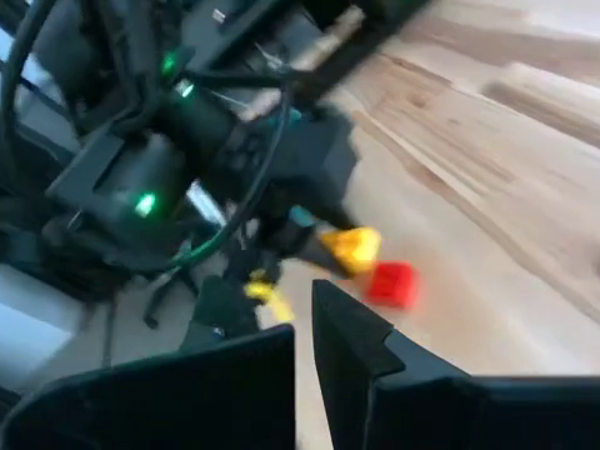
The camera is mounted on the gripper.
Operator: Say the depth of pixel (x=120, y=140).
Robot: Somewhere near 0.225 metres.
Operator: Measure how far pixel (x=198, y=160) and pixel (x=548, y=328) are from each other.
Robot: Straight line: 0.248 metres.
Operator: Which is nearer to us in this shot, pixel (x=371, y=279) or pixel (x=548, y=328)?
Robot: Going with pixel (x=548, y=328).
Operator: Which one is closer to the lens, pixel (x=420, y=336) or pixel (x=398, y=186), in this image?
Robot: Closer: pixel (x=420, y=336)
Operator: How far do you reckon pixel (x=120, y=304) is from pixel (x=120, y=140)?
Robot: ~2.616 metres
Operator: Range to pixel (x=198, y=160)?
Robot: Around 0.268 metres.
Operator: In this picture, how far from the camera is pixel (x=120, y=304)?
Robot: Pixel (x=120, y=304) sits about 2.550 metres away.
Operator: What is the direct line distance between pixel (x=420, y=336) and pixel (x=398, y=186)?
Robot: 0.160 metres
